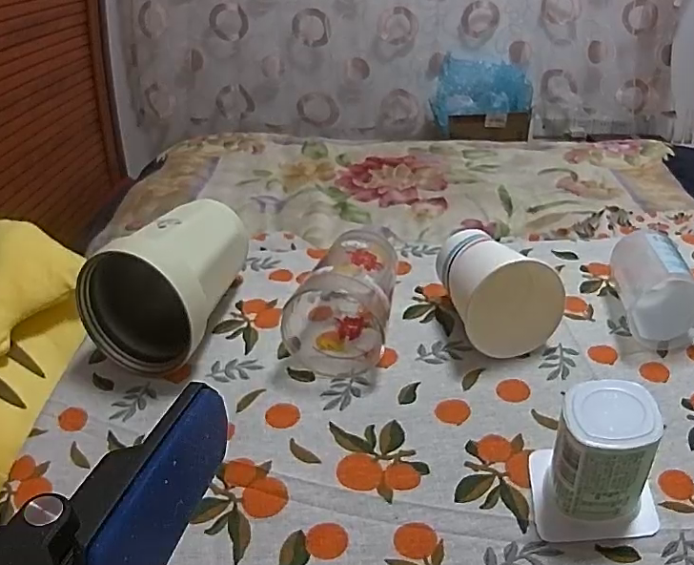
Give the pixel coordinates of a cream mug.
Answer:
(164,282)

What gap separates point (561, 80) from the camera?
206.7 cm

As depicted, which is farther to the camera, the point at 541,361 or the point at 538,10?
the point at 538,10

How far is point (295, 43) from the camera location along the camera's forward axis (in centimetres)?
209.5

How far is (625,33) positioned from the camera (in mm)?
1926

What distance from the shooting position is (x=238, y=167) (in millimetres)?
1393

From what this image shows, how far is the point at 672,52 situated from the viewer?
196.9 centimetres

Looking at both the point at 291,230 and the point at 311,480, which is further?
the point at 291,230

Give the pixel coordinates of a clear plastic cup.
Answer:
(658,286)

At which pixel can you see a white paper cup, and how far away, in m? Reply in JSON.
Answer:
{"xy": [502, 293], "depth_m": 0.352}

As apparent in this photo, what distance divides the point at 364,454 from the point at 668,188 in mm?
1231

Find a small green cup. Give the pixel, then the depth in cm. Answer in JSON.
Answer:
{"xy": [610, 449], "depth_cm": 22.4}

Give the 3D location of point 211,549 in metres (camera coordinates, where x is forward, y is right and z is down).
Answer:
(0.266, -0.072, 0.132)

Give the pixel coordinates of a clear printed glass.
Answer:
(337,303)

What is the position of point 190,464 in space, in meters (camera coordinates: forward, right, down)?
(0.104, -0.030, 0.034)

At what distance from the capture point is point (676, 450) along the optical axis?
283mm

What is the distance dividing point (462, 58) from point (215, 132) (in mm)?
1024

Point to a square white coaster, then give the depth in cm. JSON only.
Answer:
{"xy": [593, 525], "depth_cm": 25.3}

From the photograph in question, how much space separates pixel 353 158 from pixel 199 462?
141.1 cm

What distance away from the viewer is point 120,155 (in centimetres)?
142.3

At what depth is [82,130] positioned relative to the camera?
1199mm

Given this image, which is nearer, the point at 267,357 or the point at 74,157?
the point at 267,357

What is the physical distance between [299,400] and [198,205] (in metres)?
0.18
